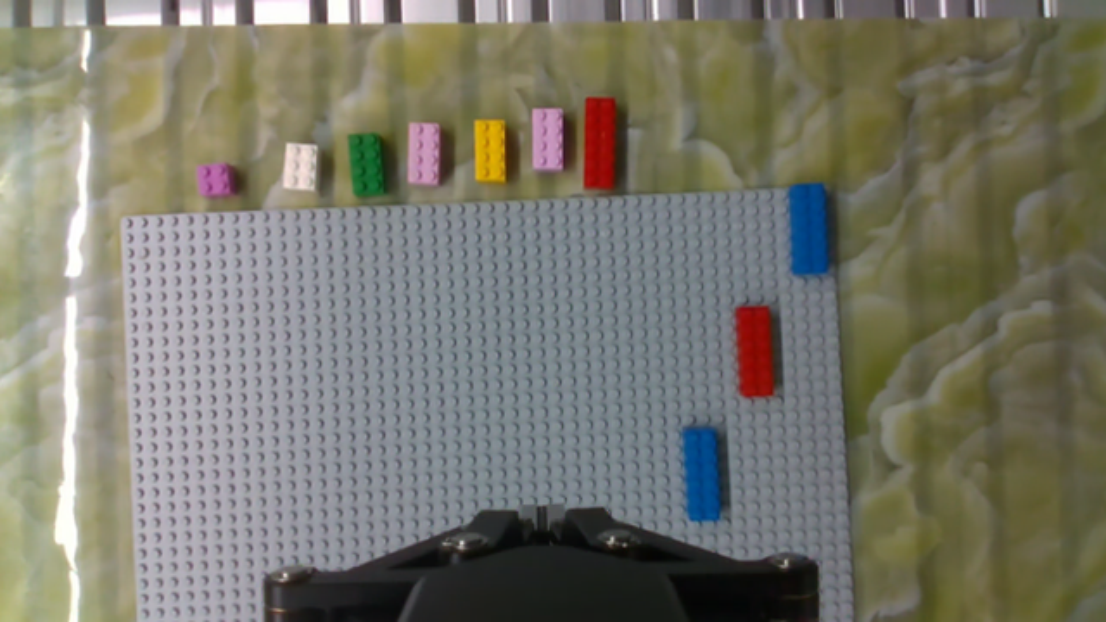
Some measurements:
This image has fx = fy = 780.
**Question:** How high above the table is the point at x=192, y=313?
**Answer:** 0.0 cm.

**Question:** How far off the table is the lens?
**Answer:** 41.9 cm.

